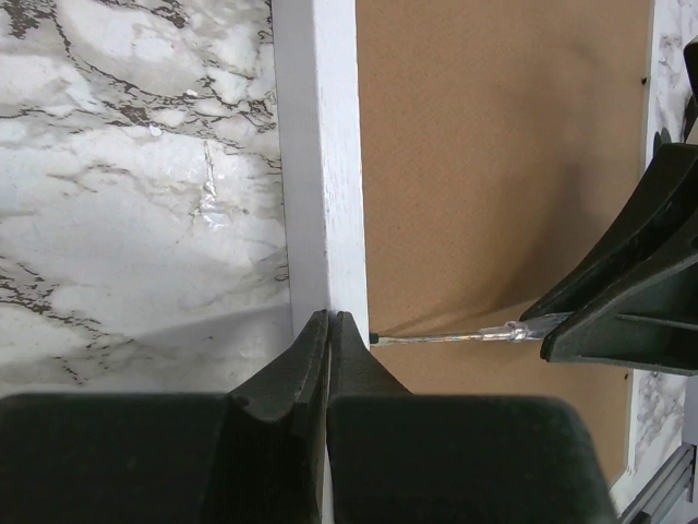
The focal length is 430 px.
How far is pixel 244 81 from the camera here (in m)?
0.148

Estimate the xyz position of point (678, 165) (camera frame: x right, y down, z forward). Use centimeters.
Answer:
(15.7, -4.9, 20.4)

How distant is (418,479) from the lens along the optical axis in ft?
0.098

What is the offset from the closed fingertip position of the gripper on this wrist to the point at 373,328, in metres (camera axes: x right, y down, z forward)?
(0.015, 0.007, 0.031)

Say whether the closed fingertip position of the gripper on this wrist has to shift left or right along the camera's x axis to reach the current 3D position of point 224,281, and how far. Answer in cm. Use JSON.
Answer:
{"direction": "left", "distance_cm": 3.8}

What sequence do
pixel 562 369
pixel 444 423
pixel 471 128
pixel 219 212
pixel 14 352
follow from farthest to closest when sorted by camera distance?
1. pixel 562 369
2. pixel 471 128
3. pixel 219 212
4. pixel 14 352
5. pixel 444 423

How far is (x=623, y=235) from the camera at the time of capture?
20.6 centimetres

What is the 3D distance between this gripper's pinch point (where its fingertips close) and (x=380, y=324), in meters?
0.038

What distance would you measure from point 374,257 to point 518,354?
0.133 meters

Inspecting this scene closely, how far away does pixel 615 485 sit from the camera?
432 millimetres

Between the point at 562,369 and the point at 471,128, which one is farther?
the point at 562,369

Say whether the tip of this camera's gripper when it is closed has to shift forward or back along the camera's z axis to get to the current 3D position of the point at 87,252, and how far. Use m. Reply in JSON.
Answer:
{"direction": "back", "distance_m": 0.027}

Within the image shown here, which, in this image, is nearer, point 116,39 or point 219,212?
point 116,39

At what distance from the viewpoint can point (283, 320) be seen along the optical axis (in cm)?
16.7

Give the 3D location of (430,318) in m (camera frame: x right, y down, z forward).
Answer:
(0.036, 0.024, 0.201)

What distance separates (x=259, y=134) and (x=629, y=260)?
0.181 metres

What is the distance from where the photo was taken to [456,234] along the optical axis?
21.0 cm

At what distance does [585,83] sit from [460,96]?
138 mm

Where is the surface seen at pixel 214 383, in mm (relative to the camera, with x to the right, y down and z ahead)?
(-49, 41, 150)

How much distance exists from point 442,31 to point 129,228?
0.161 metres

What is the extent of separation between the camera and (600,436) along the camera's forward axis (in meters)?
0.348

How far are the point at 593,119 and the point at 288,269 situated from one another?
10.16 inches

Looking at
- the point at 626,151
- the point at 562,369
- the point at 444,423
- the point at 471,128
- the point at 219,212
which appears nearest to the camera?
the point at 444,423

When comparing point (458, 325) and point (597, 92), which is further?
point (597, 92)

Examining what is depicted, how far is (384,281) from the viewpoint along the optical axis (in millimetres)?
182

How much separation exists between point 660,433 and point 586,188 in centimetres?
44.0

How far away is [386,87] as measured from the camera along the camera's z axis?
178 mm
